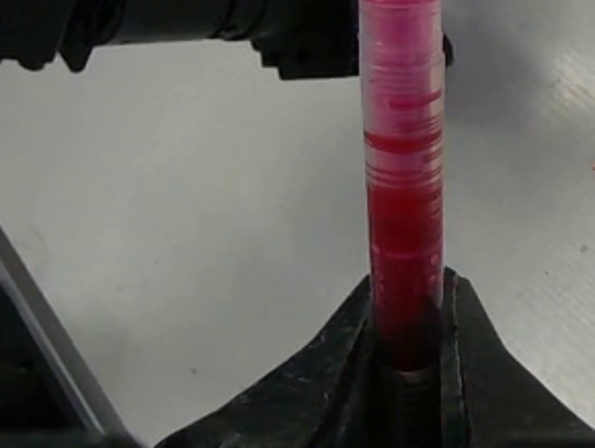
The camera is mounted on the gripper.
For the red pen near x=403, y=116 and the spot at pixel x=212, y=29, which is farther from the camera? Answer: The spot at pixel x=212, y=29
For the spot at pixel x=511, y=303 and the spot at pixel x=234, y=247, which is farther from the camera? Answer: The spot at pixel x=234, y=247
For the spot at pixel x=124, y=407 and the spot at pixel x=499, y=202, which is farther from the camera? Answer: The spot at pixel x=124, y=407
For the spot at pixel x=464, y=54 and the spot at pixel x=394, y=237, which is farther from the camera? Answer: The spot at pixel x=464, y=54
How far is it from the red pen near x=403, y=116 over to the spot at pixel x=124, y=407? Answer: 0.49 meters
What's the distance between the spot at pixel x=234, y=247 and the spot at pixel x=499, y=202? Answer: 0.18 meters
